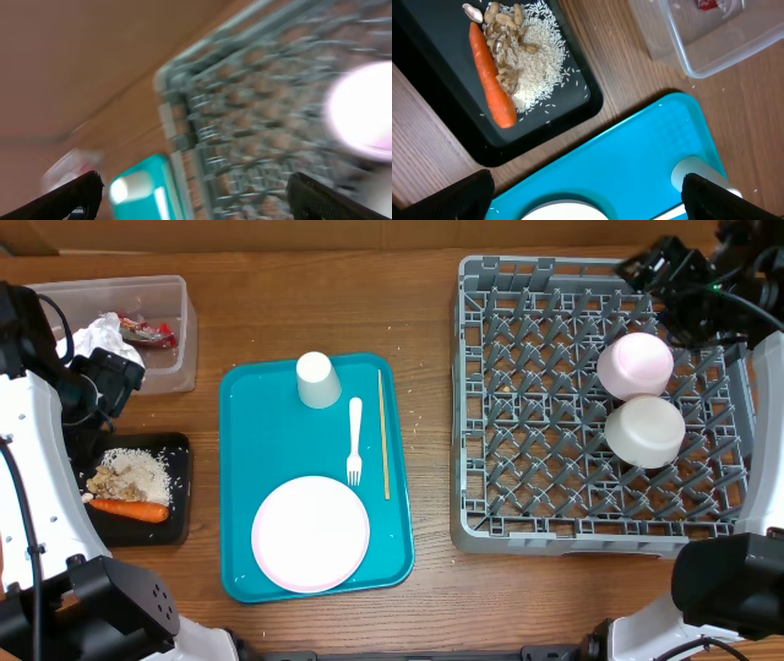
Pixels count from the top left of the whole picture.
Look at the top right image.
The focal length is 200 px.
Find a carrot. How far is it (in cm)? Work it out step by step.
Location: (490, 76)
Edges: (470, 24), (509, 127)
Span in the image = √((509 - 470)² + (127 - 24)²) = 110 px
Actual span ≈ 13.2 cm
Distance = focal length × actual span / span in the image = 200 × 13.2 / 110 = 24.0 cm
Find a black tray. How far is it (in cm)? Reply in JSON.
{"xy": [447, 72], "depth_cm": 25.5}
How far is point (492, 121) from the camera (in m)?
0.283
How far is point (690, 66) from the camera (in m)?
0.203
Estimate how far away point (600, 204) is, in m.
0.359
